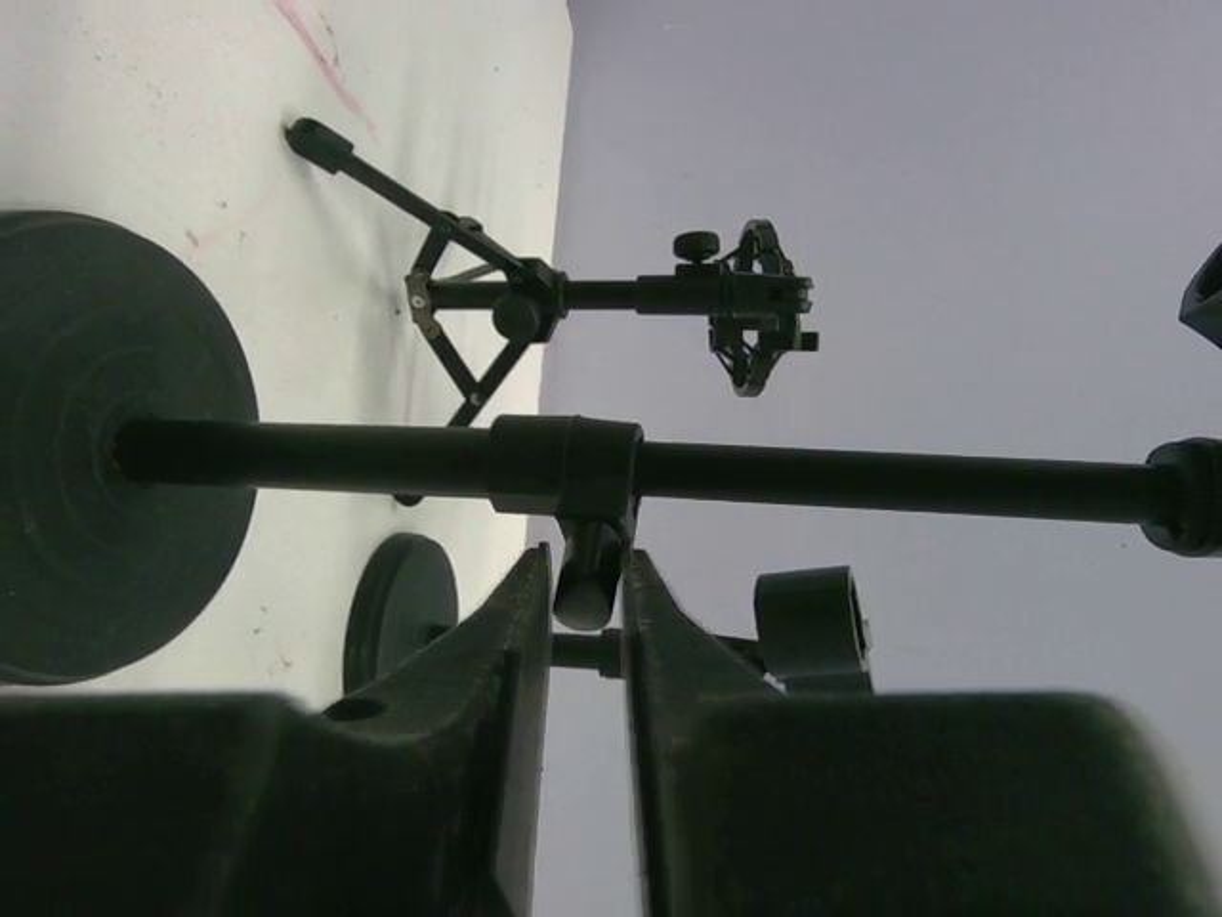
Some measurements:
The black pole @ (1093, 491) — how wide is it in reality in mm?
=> 11 millimetres
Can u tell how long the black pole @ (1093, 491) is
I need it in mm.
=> 107 millimetres
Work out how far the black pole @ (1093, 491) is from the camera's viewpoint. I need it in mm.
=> 147 millimetres
